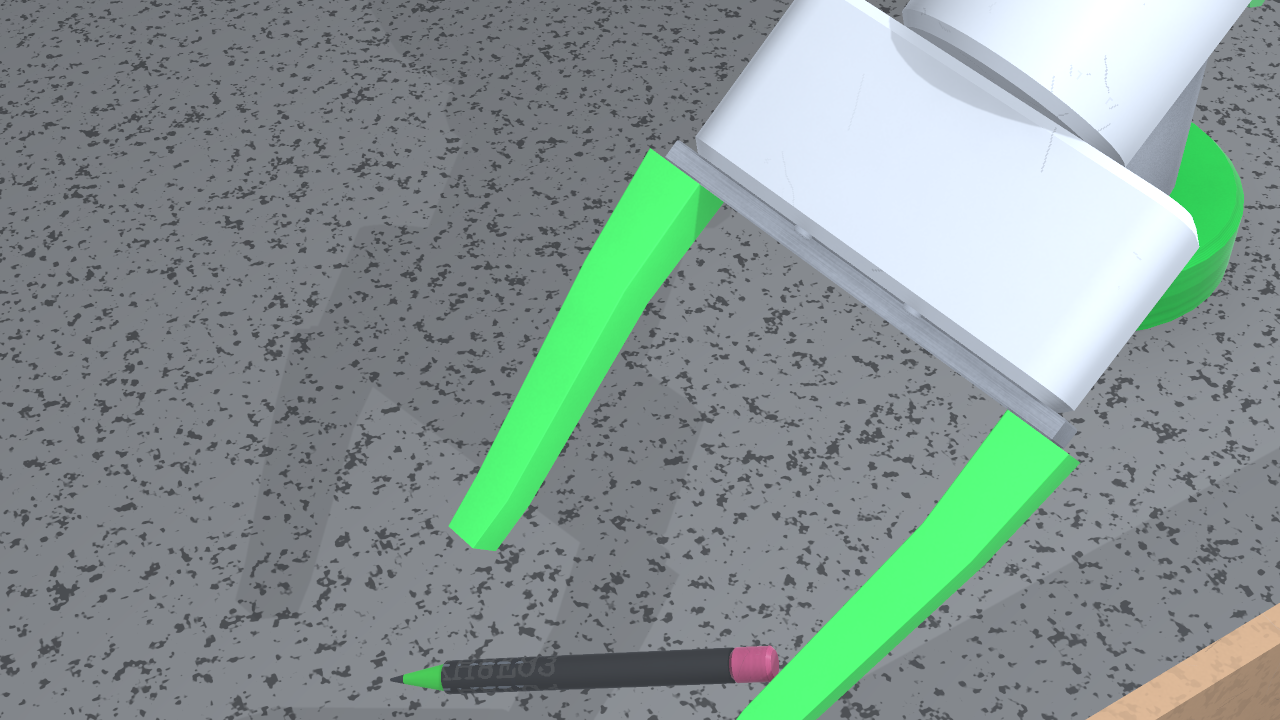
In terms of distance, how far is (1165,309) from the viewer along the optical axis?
70.1 cm

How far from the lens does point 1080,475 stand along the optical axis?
0.651 m

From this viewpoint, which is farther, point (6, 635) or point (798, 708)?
point (6, 635)

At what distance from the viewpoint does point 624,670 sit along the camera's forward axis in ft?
1.423

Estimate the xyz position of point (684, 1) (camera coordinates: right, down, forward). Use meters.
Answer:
(0.023, -0.184, 0.894)

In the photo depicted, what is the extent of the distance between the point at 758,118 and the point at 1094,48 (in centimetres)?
8.3

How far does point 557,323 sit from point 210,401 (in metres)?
0.273

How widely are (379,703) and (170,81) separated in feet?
1.279

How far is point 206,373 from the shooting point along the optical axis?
27.24 inches

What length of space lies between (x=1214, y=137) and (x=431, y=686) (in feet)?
1.679

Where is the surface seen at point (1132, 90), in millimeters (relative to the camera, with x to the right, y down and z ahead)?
(112, -61, 397)

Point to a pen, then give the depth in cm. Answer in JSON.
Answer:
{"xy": [600, 671], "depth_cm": 43.6}

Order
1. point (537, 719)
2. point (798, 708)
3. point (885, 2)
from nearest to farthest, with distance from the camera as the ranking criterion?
point (798, 708) → point (537, 719) → point (885, 2)

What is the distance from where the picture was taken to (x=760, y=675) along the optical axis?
42.1cm

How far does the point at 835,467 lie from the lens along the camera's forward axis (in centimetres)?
65.4

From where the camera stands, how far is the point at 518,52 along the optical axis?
0.860m

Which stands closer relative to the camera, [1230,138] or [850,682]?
[850,682]

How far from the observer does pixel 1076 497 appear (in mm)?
643
